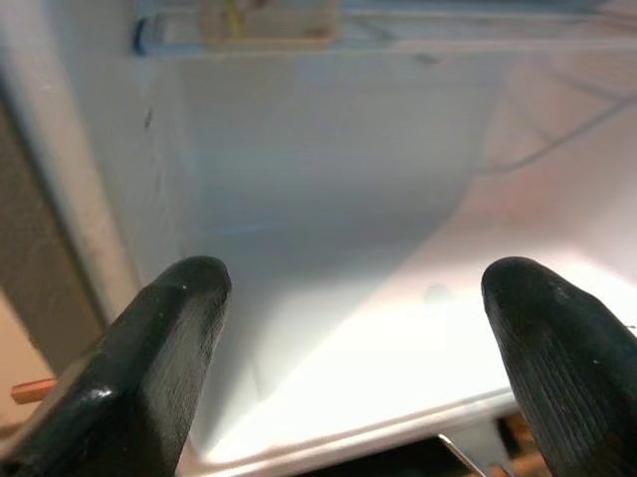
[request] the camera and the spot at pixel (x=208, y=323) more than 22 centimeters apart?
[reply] No
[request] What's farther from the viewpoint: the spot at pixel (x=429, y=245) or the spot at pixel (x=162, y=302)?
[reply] The spot at pixel (x=429, y=245) is more distant.
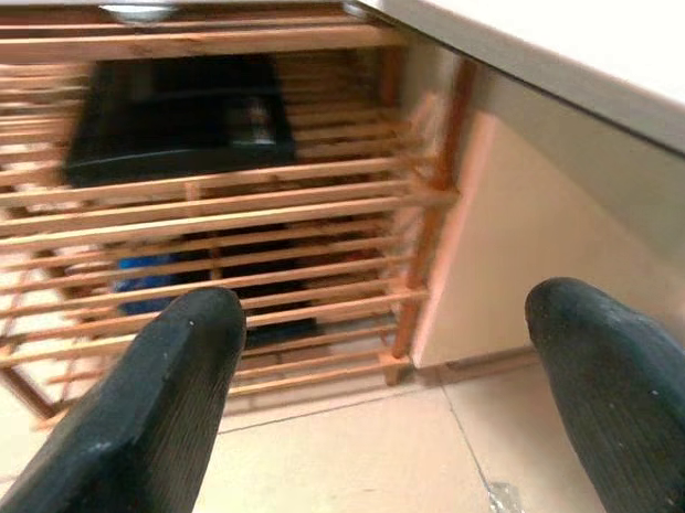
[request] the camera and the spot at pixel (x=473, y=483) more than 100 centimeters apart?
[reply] No
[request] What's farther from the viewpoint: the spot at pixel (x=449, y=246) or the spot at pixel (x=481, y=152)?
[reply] The spot at pixel (x=449, y=246) is more distant.
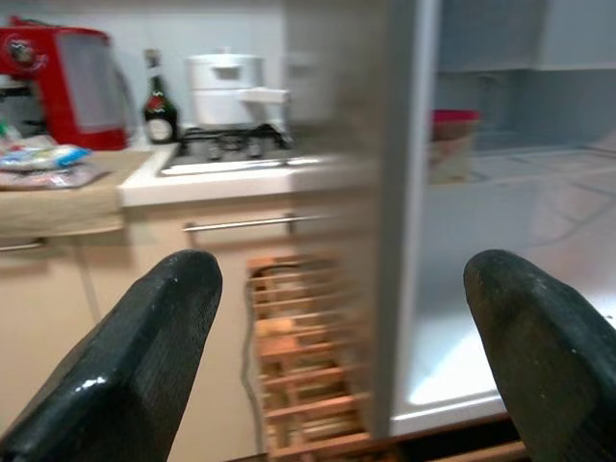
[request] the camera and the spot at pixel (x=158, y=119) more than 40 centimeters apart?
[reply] Yes
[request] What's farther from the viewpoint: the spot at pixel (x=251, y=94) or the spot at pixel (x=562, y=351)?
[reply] The spot at pixel (x=251, y=94) is more distant.
